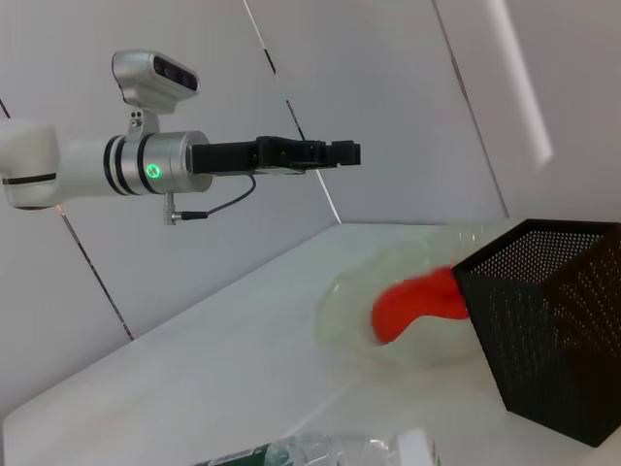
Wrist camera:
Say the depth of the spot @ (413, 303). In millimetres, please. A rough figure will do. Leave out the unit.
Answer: 522
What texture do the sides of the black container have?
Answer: fine mesh with small holes
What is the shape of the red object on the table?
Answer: It is long and curved with a rounded end.
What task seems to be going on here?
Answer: robot arm handling tabletop objects
